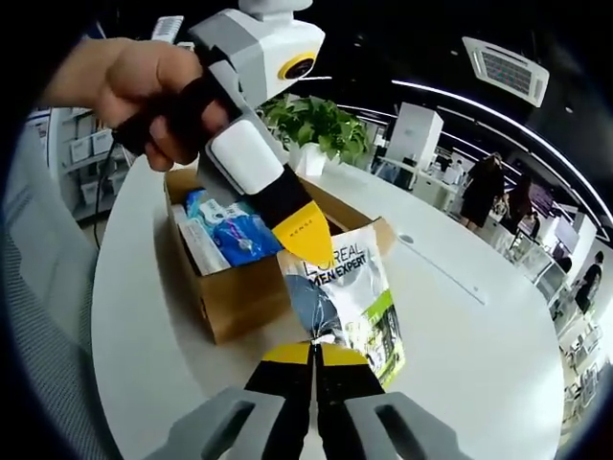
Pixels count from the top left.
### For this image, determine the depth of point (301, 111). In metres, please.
Close to 0.570 metres.

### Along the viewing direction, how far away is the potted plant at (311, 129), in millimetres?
It's about 549 millimetres away.

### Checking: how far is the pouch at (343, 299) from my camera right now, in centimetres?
I'd say 12.8 centimetres.

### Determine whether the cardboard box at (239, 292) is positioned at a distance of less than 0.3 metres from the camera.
Yep

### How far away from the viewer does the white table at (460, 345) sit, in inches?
Approximately 8.4 inches.

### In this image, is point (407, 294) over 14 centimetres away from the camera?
Yep

